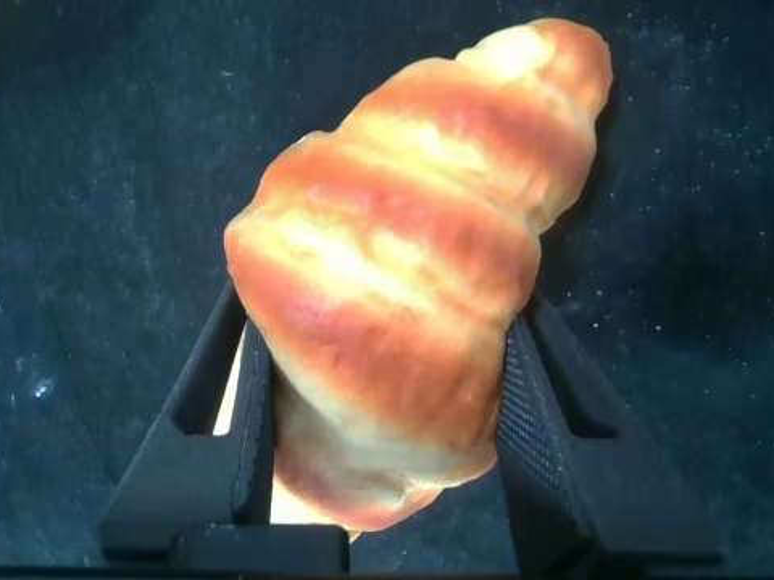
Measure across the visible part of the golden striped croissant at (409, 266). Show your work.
Real span ~ 5.7 cm
Endpoints: (240, 212), (524, 303)
Span in pixels = sqrt((524 - 240)**2 + (303 - 212)**2) = 298 px
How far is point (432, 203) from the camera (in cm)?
9.1
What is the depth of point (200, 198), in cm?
13.1
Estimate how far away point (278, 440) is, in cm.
10.1
